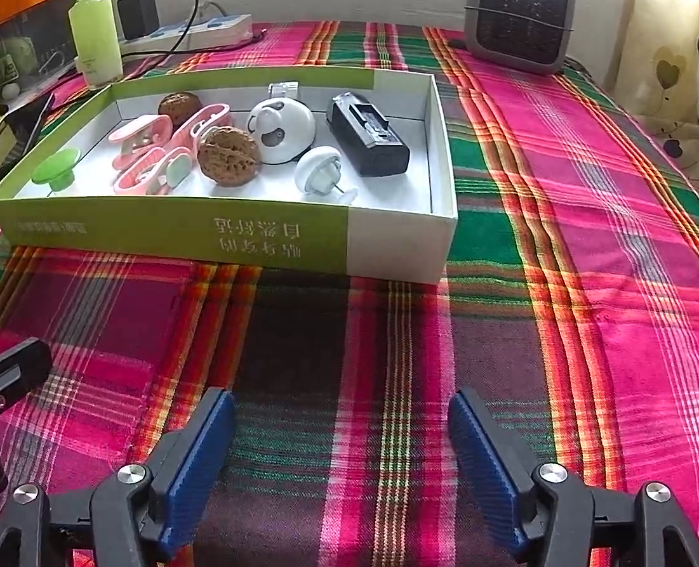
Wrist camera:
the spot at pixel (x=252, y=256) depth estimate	15.3 cm
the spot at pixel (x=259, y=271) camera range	15.6 cm
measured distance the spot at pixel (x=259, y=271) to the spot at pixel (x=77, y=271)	9.5 cm
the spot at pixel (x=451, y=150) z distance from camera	22.3 cm
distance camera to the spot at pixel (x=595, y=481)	10.1 cm
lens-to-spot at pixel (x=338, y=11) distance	51.4 cm
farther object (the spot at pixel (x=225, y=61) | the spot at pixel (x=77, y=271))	The spot at pixel (x=225, y=61)
